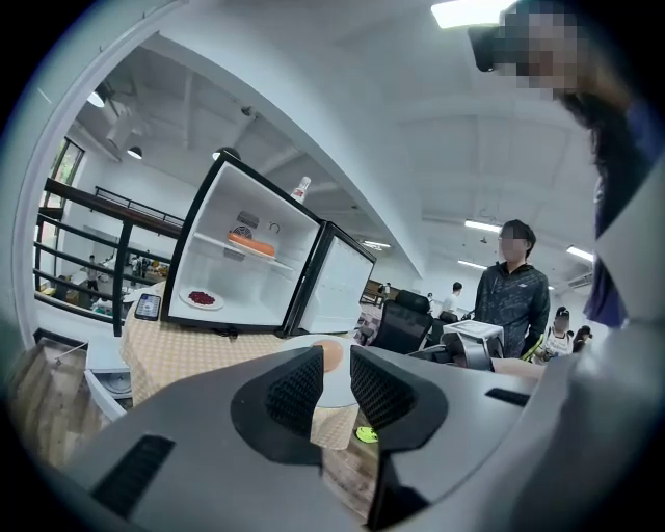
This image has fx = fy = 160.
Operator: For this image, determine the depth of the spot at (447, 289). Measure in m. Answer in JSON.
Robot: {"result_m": 5.024}
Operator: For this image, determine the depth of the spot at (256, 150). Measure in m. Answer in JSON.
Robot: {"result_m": 2.906}
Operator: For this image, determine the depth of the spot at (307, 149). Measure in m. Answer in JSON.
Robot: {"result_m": 1.388}
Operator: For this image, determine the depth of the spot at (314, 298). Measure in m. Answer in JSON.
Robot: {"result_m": 0.577}
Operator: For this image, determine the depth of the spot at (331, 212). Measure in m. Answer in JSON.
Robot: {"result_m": 4.864}
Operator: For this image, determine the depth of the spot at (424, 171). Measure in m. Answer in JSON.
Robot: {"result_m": 2.637}
